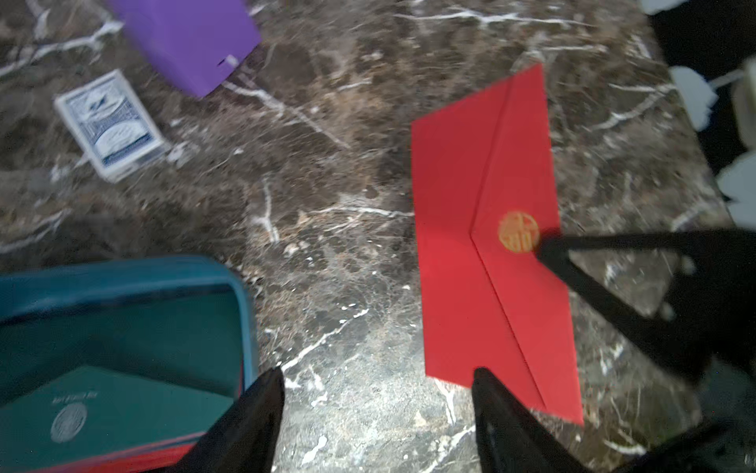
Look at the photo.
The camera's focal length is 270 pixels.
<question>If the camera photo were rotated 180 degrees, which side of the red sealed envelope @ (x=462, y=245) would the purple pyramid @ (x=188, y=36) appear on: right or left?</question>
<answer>right</answer>
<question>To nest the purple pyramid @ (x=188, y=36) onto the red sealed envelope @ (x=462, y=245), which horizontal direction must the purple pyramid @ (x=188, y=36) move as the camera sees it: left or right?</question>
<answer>right</answer>
